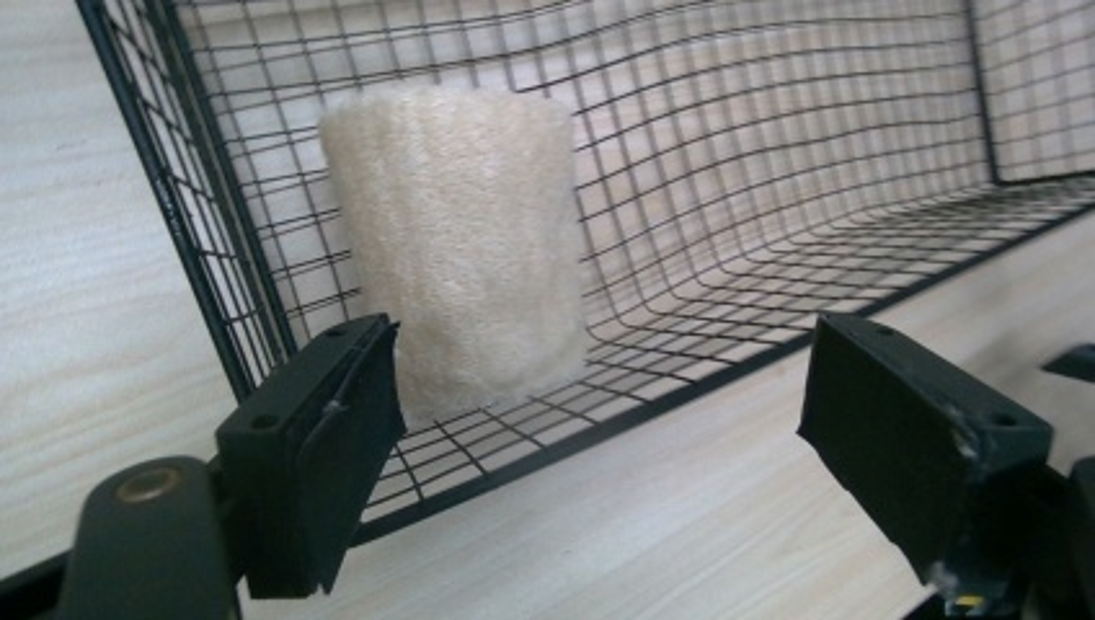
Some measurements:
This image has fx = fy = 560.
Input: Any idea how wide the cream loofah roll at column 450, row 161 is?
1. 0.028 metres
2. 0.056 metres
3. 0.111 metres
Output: 2
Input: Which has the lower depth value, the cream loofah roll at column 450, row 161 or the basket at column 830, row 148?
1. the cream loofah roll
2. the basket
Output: 1
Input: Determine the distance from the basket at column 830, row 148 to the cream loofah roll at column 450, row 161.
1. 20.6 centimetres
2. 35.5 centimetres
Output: 1
